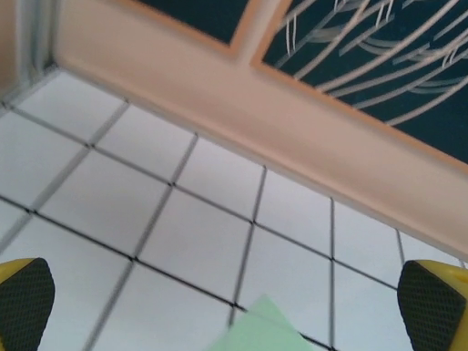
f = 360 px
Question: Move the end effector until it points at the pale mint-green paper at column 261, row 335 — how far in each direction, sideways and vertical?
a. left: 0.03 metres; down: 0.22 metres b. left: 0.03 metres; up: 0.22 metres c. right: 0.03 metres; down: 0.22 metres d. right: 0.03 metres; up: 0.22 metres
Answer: c. right: 0.03 metres; down: 0.22 metres

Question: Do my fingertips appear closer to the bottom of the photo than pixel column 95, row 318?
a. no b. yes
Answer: a. no

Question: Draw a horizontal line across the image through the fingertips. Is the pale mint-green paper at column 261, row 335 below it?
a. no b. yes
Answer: b. yes

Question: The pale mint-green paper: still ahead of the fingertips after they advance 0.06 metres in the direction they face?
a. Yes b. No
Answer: a. Yes

